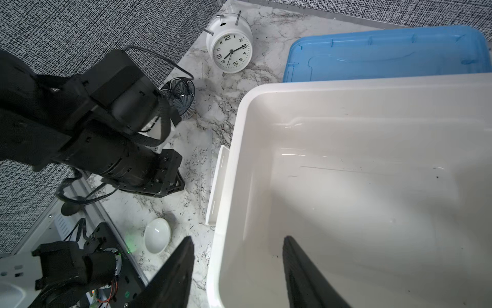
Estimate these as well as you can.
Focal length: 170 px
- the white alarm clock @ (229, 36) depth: 0.382 m
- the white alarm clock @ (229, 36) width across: 0.104 m
